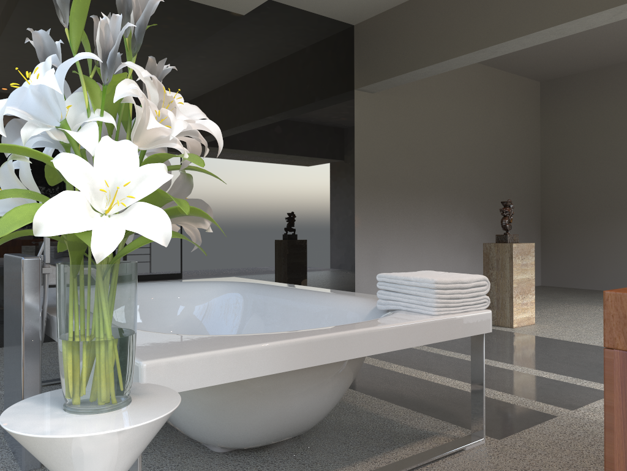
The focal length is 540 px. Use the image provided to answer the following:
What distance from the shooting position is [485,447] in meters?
2.00

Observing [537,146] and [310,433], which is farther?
[537,146]

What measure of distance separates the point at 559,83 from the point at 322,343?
7.56 meters

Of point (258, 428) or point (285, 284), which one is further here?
point (285, 284)

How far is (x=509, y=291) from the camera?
14.7ft

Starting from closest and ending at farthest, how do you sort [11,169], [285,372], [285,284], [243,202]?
[11,169] → [285,372] → [285,284] → [243,202]

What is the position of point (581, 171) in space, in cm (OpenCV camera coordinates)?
(372, -81, 753)

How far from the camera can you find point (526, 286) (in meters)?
4.58

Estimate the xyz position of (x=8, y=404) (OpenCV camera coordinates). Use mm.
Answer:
(-1144, 653, 2035)

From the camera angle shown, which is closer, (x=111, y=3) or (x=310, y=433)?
(x=310, y=433)

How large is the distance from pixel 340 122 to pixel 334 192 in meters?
0.74

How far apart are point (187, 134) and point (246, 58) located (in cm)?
418

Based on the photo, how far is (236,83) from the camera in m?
4.92

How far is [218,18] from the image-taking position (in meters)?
4.82

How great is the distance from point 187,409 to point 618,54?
7131 millimetres

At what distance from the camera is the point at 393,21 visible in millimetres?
5338

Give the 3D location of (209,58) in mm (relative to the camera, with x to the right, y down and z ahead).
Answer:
(-911, -1502, 4764)

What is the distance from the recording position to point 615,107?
7.17 m

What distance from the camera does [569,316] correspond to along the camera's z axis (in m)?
5.10

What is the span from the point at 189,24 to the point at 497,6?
2568mm

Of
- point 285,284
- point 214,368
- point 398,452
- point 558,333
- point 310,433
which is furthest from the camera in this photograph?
point 558,333

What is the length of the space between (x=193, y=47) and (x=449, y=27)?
2.25 metres

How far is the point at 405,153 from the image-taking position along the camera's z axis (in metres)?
6.26
